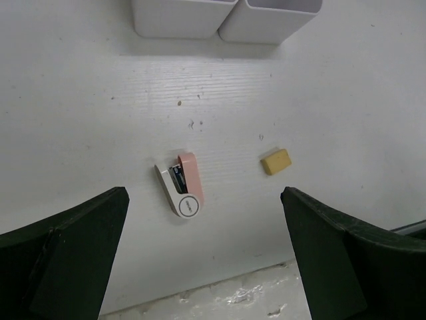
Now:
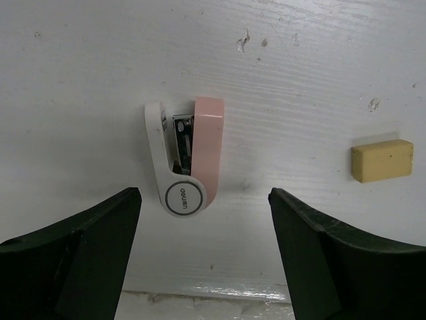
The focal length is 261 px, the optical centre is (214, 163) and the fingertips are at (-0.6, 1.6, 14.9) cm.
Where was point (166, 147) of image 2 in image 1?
[172, 182]
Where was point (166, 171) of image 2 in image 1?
[176, 193]
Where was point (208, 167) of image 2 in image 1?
[196, 187]
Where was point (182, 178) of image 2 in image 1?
[185, 195]
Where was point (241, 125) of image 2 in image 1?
[203, 164]
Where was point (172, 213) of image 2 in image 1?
[184, 217]
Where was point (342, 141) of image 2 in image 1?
[254, 158]
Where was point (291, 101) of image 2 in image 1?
[223, 145]
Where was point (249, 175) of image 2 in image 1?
[216, 189]
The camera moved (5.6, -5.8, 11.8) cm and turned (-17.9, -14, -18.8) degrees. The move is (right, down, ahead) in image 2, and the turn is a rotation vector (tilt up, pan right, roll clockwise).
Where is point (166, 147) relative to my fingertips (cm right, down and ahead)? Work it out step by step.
Match in image 1: (172, 182)
Lens distortion: small
Without the rotation = (172, 182) rotated by (17.9, 14, 18.8) degrees = (245, 96)
Disparity in x = 245 - 166 = 79 px
Pixels from centre = 245 - 214 = 31 px
Depth = (focal length · move right - pixels from centre · move ahead) / disparity = (261 · 5.6 - 31 · 11.8) / 79 = (1461.6 - 365.8) / 79 = 1095.8 / 79 = 13.9 cm
Right of the camera = (x - centre x) · depth / focal length = (166 - 214) · 13.9 / 261 = -2.6 cm
Down from the camera = (y - centre y) · depth / focal length = (147 - 163) · 13.9 / 261 = -0.9 cm
From the fingertips = (right, down, depth) - fingertips = (-2.6, -0.9, 13.9) - (-0.6, 1.6, 14.9) = (-2.0, -2.5, -1.0) cm
Between the fingers? no
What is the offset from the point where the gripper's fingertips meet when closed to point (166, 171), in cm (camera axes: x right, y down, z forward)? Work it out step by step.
Match in image 1: (176, 193)
Lens distortion: small
Without the rotation = (176, 193) rotated by (17.9, 14, 18.8) degrees = (245, 108)
Disparity in x = 245 - 166 = 79 px
Pixels from centre = 245 - 214 = 31 px
Depth = (focal length · move right - pixels from centre · move ahead) / disparity = (261 · 5.6 - 31 · 11.8) / 79 = (1461.6 - 365.8) / 79 = 1095.8 / 79 = 13.9 cm
Right of the camera = (x - centre x) · depth / focal length = (166 - 214) · 13.9 / 261 = -2.6 cm
Down from the camera = (y - centre y) · depth / focal length = (171 - 163) · 13.9 / 261 = 0.4 cm
From the fingertips = (right, down, depth) - fingertips = (-2.6, 0.4, 13.9) - (-0.6, 1.6, 14.9) = (-2.0, -1.2, -1.0) cm
Between the fingers? maybe
